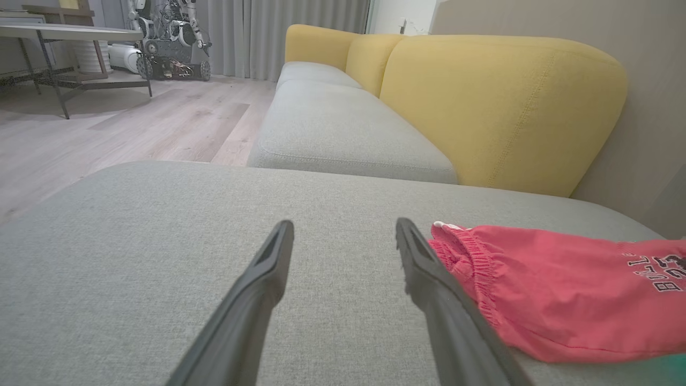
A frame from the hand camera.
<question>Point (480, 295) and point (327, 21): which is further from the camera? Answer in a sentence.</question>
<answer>In this photo, of point (480, 295) and point (327, 21), the more distant one is point (327, 21).</answer>
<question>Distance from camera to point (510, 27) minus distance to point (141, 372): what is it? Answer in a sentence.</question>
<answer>From the viewpoint, point (510, 27) is farther than point (141, 372) by approximately 85 cm.</answer>
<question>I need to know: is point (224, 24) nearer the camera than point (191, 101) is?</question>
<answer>no</answer>
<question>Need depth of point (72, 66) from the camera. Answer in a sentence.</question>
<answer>Measured from the camera, point (72, 66) is 230 cm away.</answer>
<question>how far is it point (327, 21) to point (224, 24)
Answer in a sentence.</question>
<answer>The actual distance between point (327, 21) and point (224, 24) is close to 120 cm.</answer>
